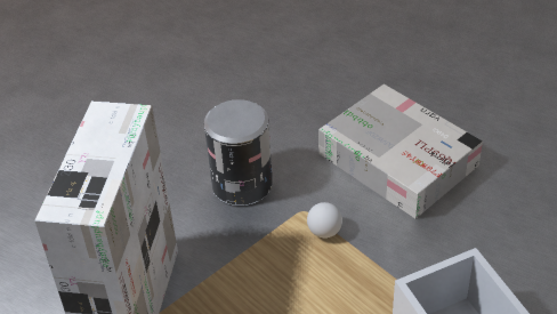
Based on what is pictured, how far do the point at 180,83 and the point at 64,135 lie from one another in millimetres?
176

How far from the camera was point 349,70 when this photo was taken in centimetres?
123.6

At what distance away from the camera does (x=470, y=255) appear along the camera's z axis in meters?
0.896

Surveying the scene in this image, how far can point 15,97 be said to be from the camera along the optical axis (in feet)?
4.008

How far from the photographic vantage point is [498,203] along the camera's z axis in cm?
104.4

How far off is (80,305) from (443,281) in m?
0.360

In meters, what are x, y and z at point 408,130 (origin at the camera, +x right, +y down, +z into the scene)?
(0.159, -0.032, 1.077)

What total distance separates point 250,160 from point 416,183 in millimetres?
192

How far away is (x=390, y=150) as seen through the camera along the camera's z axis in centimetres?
105.4

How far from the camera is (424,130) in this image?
1.076 metres

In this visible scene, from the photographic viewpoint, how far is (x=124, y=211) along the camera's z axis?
0.801 meters

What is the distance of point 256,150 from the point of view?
100.0cm

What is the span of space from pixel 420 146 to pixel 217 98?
301mm

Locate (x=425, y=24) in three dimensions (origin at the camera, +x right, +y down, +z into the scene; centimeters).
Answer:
(22.0, -19.8, 130.7)

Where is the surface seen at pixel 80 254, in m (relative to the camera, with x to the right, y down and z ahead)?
(-0.173, 0.085, 0.778)

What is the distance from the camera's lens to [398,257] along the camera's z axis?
0.992 meters
